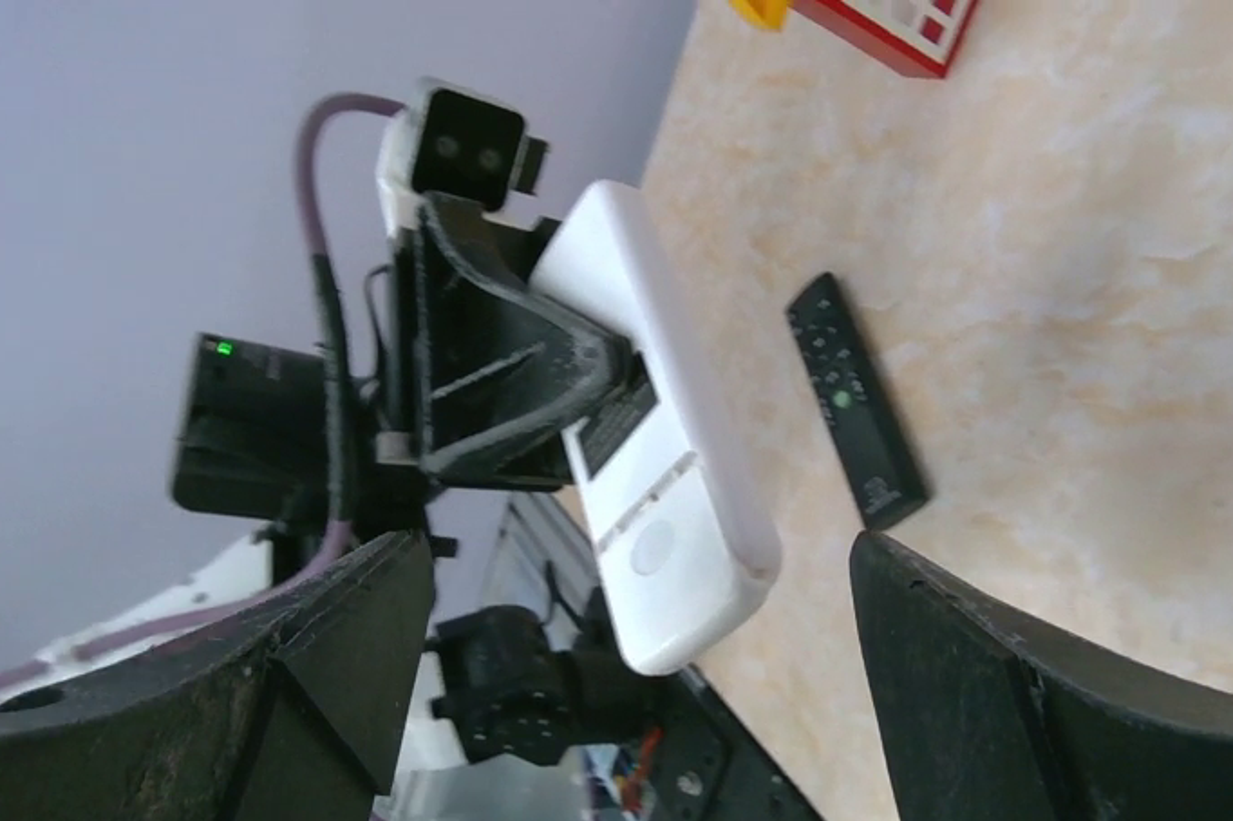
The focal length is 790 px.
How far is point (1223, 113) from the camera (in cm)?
29.3
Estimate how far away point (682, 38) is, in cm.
70.6
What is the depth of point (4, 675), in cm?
35.6
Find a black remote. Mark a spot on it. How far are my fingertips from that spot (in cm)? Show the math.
Where the fingertips would meet: at (635, 547), depth ≈ 14.9 cm
Black remote: at (872, 443), depth ≈ 39.8 cm
Ahead = object depth − fingertip depth = 39.8 − 14.9 = 24.9 cm
Right of the fingertips ≈ 11.3 cm
Down from the fingertips ≈ -1.8 cm
Straight-line distance = √(ahead² + right² + down²) = √(24.9² + 11.3² + (-1.8)²) = 27.4 cm
